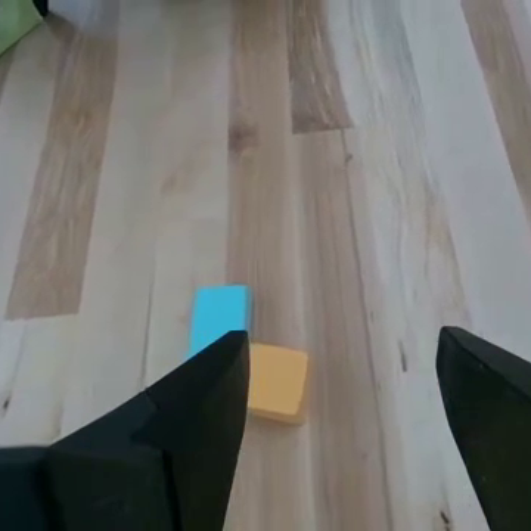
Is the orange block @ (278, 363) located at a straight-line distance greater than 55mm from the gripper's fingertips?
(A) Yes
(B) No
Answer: A
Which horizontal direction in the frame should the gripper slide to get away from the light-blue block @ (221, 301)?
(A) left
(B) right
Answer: B
